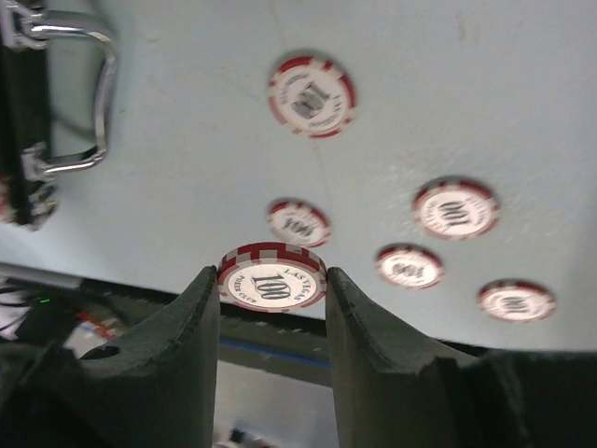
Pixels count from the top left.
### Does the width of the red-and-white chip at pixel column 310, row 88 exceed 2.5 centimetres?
yes

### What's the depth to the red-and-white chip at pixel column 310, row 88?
6.9 inches

